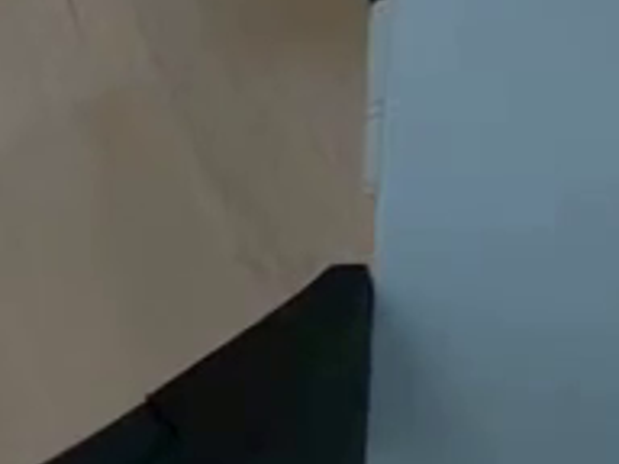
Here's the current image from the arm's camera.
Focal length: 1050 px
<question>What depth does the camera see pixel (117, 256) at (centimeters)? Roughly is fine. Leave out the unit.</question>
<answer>20</answer>
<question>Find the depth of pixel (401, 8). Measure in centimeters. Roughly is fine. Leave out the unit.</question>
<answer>10</answer>
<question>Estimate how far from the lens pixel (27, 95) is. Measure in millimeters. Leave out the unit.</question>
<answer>211</answer>
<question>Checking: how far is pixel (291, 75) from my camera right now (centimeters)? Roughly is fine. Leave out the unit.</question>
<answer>19</answer>
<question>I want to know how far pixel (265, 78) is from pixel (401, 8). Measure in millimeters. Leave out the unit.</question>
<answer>96</answer>
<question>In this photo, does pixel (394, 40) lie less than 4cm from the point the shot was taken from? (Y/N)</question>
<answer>N</answer>
